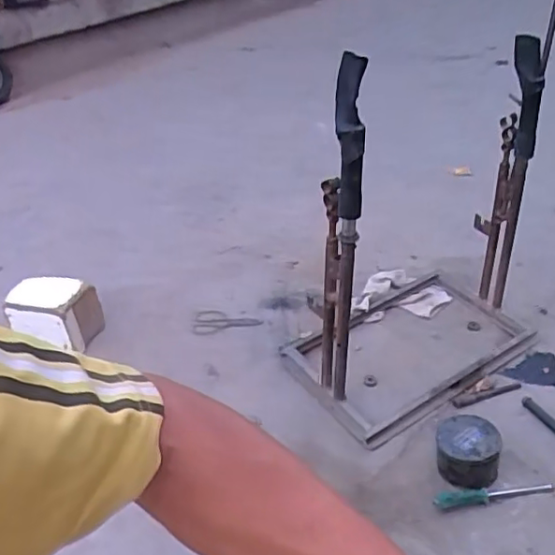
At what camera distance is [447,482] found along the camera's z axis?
1.152 m

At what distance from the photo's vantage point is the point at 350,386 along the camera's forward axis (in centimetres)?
140.0

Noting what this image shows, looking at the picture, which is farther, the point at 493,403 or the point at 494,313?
the point at 494,313

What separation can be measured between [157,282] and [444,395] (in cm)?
88.6

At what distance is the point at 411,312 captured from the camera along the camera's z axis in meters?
1.579

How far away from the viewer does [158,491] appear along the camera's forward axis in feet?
1.179

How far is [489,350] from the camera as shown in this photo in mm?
1415

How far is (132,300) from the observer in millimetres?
1805

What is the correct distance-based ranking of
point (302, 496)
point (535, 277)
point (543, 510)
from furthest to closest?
point (535, 277) > point (543, 510) > point (302, 496)

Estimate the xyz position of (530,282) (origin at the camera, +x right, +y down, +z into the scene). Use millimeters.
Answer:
(750, 14, 1747)

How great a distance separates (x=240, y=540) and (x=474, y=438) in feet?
3.033

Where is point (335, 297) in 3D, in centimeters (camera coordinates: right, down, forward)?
(11.6, 4.0, 118.8)

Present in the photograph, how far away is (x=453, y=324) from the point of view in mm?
1542

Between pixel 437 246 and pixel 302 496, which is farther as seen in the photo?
pixel 437 246

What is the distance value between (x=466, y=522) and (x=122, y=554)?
2.106 ft

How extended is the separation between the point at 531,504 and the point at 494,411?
0.778 feet

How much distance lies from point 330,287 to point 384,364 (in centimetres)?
38.8

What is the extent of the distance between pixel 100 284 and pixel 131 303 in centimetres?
15.0

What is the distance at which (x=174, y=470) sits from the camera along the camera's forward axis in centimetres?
34.8

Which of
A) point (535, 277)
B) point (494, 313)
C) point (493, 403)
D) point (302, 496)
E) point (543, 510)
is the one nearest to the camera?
point (302, 496)

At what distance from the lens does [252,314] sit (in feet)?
5.305

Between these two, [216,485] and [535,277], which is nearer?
[216,485]

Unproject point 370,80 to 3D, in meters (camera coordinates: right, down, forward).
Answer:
(0.436, -0.928, 2.814)
